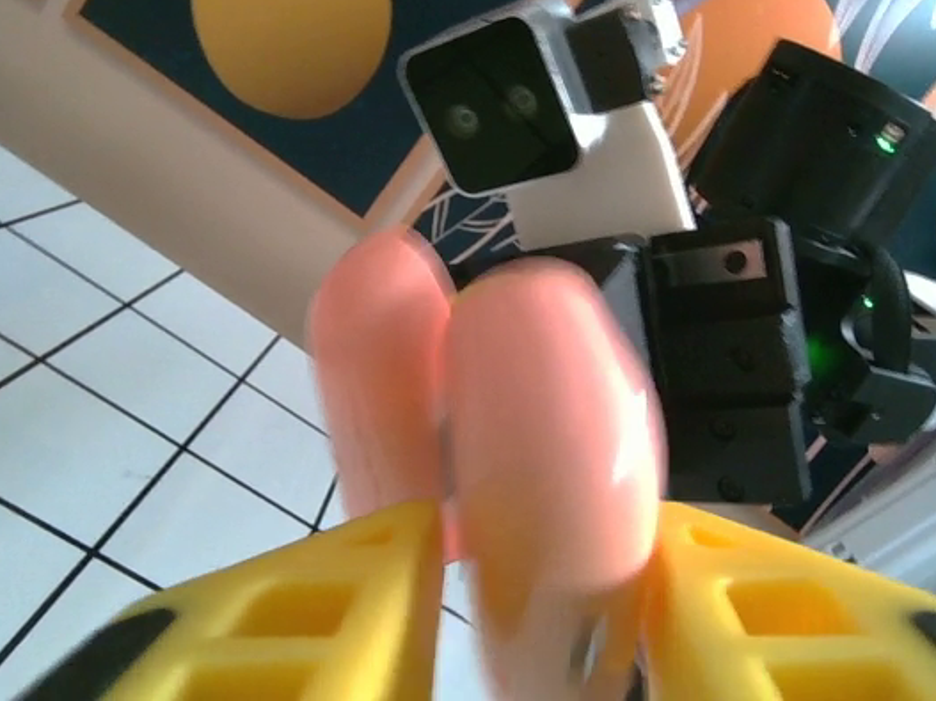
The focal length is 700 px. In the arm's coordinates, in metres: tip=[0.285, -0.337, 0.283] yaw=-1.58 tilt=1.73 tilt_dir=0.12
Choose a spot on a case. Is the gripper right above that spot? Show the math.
Case: pixel (535, 435)
Where the gripper would land: below the picture
Error right in the picture ≈ -0.015 m
Error up in the picture ≈ -0.017 m (measured in the arm's xy plane; from this camera angle, the point appears above the landing spot)
Picture right, in the arm's axes = (cos(yaw), sin(yaw)) = (cos(-1.58), sin(-1.58)) = (-0.009, -1.000)
Picture up, in the arm's axes = (-sin(yaw), cos(yaw)) = (1.000, -0.009)
Move = error right × picture right + error up × picture up = -0.015 × (-0.009, -1.000) + (-0.017) × (1.000, -0.009) = (-0.017, 0.015) m
Target = tip + move = (0.285, -0.337) + (-0.017, 0.015) = (0.268, -0.322) m
Length of the move = √((-0.017)² + 0.015²) = 0.023 m
Lined up (within 0.02 m)? 0.023 ≥ 0.02, so no
